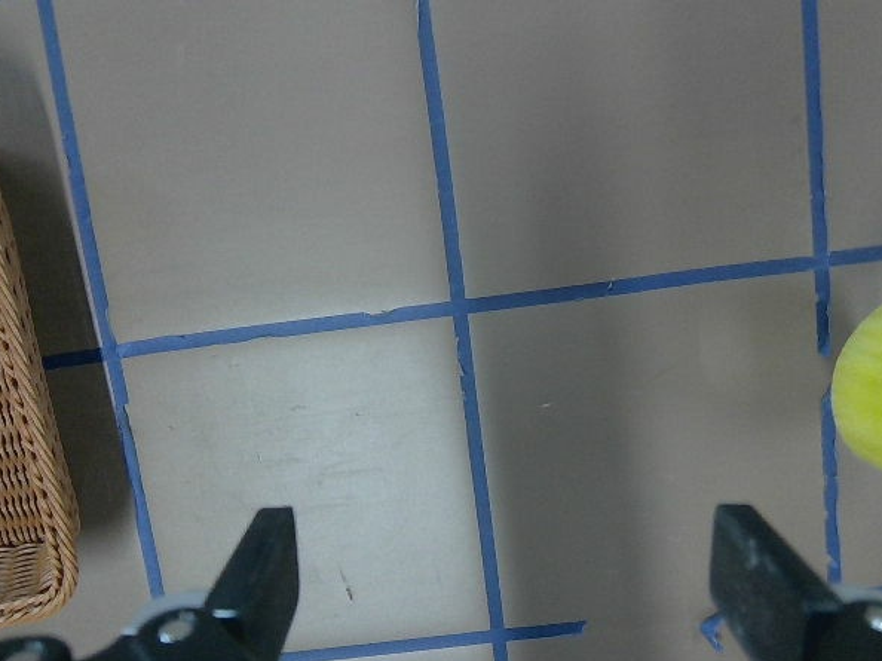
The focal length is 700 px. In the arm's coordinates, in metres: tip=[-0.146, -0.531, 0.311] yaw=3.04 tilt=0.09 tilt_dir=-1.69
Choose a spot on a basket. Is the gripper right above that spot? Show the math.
Basket: at (20, 496)
Where the gripper would land: (480, 356)
Offset right in the picture: about -0.314 m
Offset up in the picture: about -0.090 m
Picture right, in the arm's axes = (cos(yaw), sin(yaw)) = (cos(3.04), sin(3.04)) = (-0.995, 0.101)
Picture up, in the arm's axes = (-sin(yaw), cos(yaw)) = (-0.101, -0.995)
Move = offset right * picture right + offset up * picture up = -0.314 * (-0.995, 0.101) + (-0.090) * (-0.101, -0.995) = (0.322, 0.058) m
New position = tip + move = (-0.146, -0.531) + (0.322, 0.058) = (0.176, -0.473) m
Distance to move = sqrt(0.322^2 + 0.058^2) = 0.327 m
Lined up (within 0.02 m)? 0.327 >= 0.02, so no
